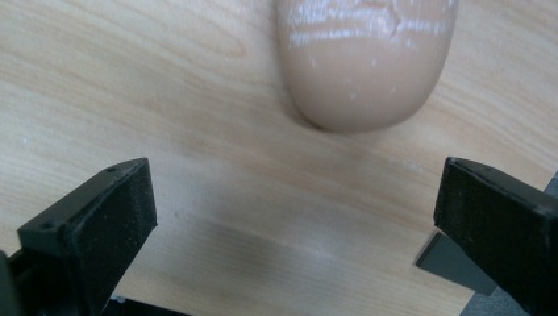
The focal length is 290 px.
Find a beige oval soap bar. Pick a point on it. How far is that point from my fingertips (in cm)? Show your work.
Where the fingertips would meet: pixel (301, 174), depth ≈ 11.2 cm
Beige oval soap bar: pixel (365, 48), depth ≈ 8.5 cm
Forward = object depth - fingertip depth = 8.5 - 11.2 = -2.7 cm
Right of the fingertips ≈ 1.7 cm
Down from the fingertips ≈ -3.9 cm
Distance = √(forward² + right² + down²) = √((-2.7)² + 1.7² + (-3.9)²) = 5.0 cm
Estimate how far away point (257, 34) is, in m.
0.11
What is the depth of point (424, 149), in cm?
12.1
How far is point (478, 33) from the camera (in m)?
0.11
